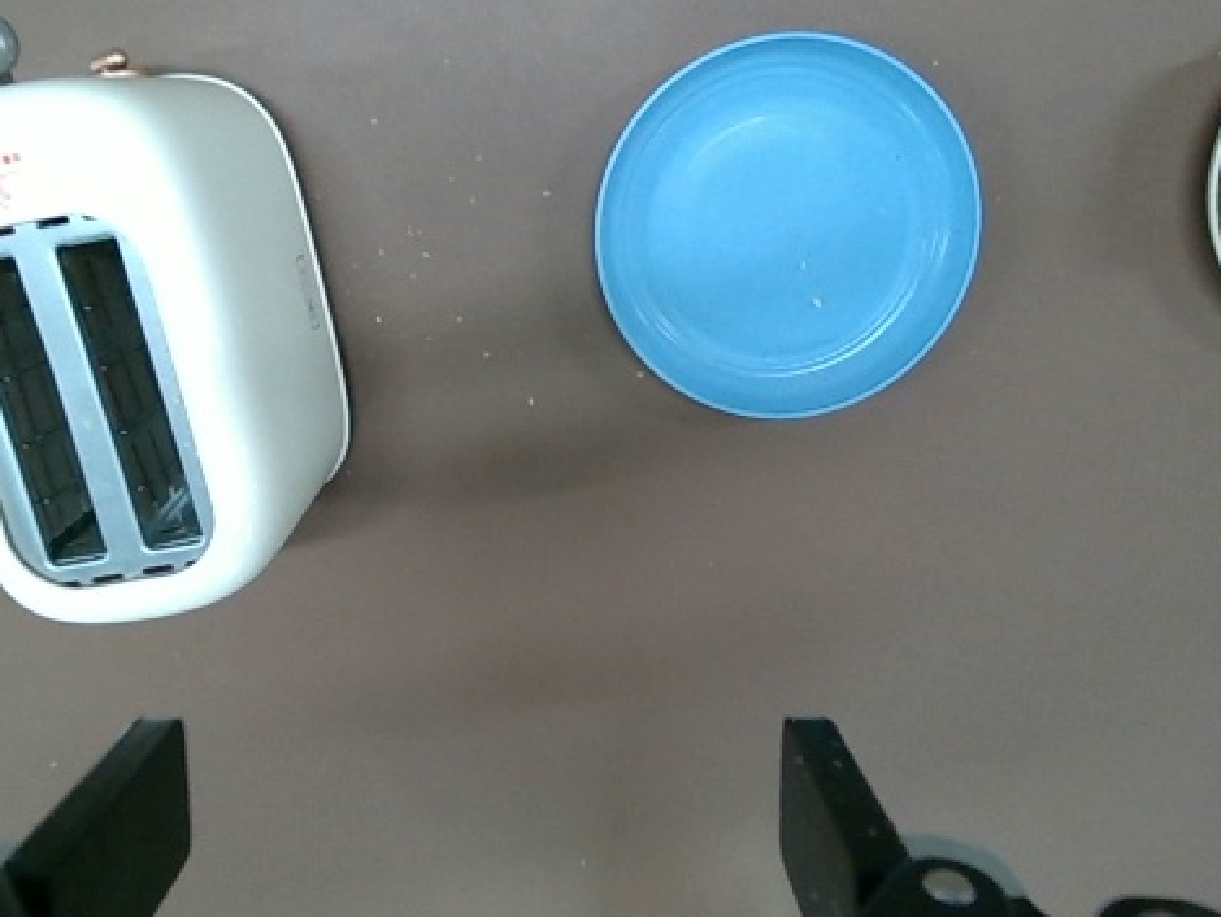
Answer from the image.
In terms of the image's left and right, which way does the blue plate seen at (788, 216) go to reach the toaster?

left

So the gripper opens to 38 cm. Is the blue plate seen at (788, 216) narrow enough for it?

yep

